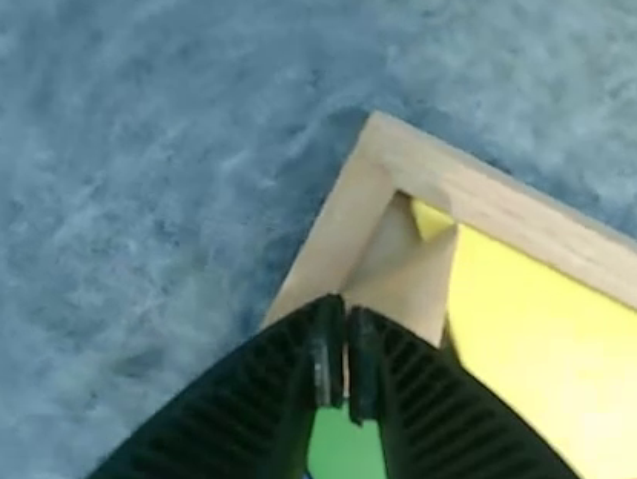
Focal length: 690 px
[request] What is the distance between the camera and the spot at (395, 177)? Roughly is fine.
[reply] Roughly 0.12 meters.
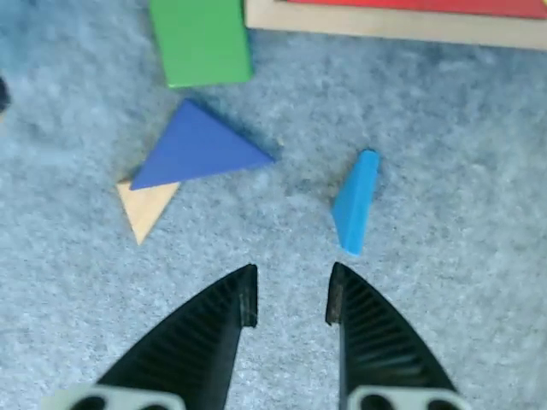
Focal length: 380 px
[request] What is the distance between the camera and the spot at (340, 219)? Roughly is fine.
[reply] Roughly 0.17 meters.
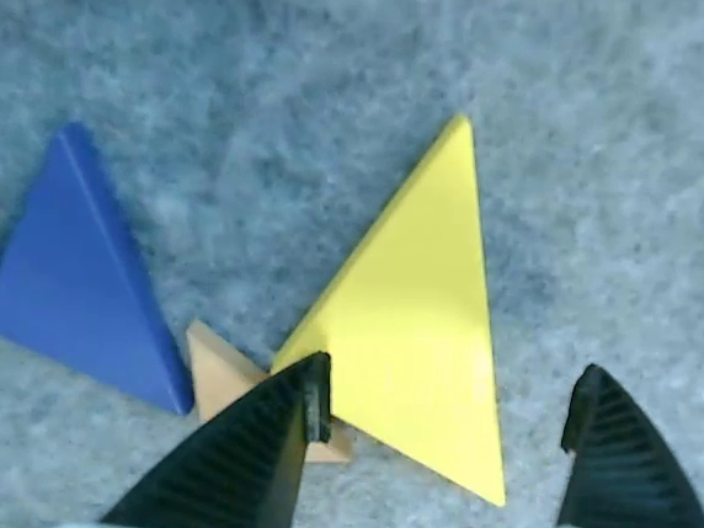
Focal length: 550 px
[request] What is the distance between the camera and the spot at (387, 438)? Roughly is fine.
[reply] Roughly 0.13 meters.
